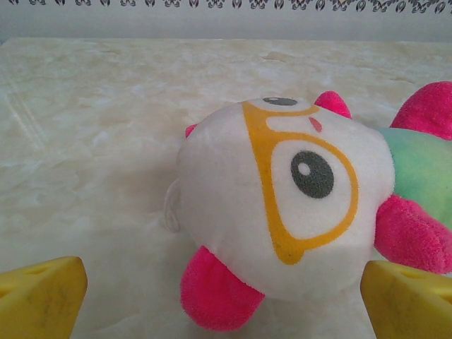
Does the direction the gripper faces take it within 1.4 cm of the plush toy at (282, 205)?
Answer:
No
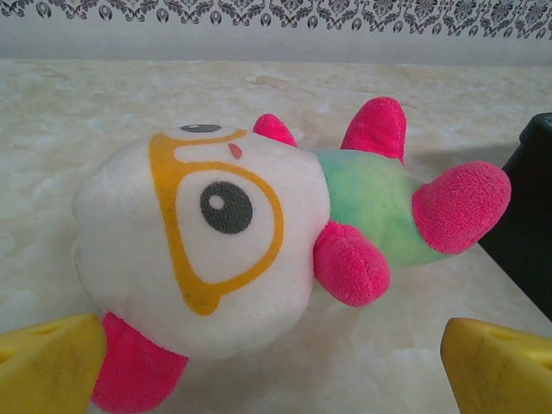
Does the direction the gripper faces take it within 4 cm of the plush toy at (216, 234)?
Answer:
Yes
